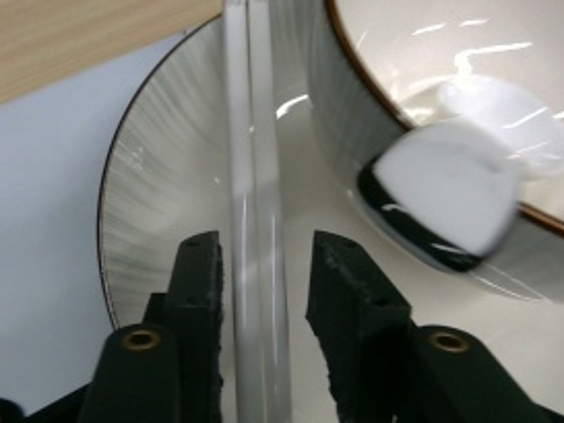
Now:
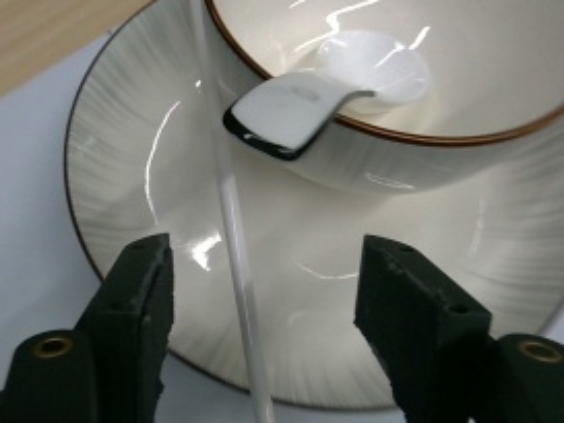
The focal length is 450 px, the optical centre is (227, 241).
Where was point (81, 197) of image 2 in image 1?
[113, 222]
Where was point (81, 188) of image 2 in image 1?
[115, 211]
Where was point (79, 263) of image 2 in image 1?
[97, 296]
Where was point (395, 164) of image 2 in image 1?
[562, 272]
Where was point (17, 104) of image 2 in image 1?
[65, 94]
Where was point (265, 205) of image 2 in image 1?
hidden
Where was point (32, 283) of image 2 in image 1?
[36, 311]
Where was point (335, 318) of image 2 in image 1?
out of view
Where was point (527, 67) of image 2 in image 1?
out of view
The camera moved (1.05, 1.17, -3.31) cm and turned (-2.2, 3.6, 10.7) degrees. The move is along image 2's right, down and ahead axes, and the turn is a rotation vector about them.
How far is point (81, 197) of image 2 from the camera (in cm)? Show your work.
In image 1: (113, 222)
Lens distortion: small
Corrected for the turn = (113, 222) rotated by (2.2, -3.6, -10.7) degrees = (79, 229)
Parallax in y = 229 - 197 = 32 px
Pixels from centre = 229 - 241 = -12 px
Depth = (focal length * move down - pixels from centre * move ahead) / parallax = (450 * 1.17 - (-12) * (-3.31)) / 32 = (526.5 - 39.72) / 32 = 486.78 / 32 = 15.2 cm
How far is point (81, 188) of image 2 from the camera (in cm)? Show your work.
In image 1: (115, 211)
Lens distortion: small
Corrected for the turn = (115, 211) rotated by (2.2, -3.6, -10.7) degrees = (79, 217)
Parallax in y = 217 - 188 = 29 px
Pixels from centre = 217 - 241 = -24 px
Depth = (focal length * move down - pixels from centre * move ahead) / parallax = (450 * 1.17 - (-24) * (-3.31)) / 29 = (526.5 - 79.44) / 29 = 447.06 / 29 = 15.4 cm
